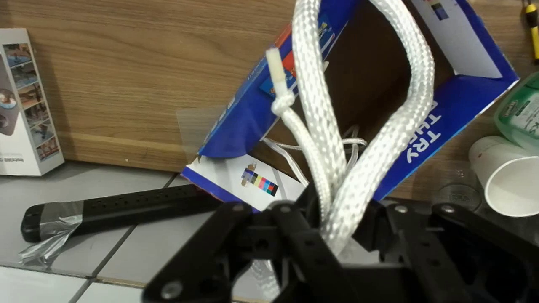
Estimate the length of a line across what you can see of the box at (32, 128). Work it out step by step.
Actual span ≈ 20.7 cm
Edges: (32, 48), (32, 175)
Span in the image = 175 - 48 = 127 px
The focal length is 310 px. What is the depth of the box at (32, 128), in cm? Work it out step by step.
Distance from the camera = focal length · actual span / span in the image = 310 · 20.7 / 127 = 50.5 cm
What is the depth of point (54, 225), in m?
0.402
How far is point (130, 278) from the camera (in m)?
0.375
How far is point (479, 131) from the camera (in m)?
0.496
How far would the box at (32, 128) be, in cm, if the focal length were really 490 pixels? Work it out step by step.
Distance from the camera = focal length · actual span / span in the image = 490 · 20.7 / 127 = 79.9 cm
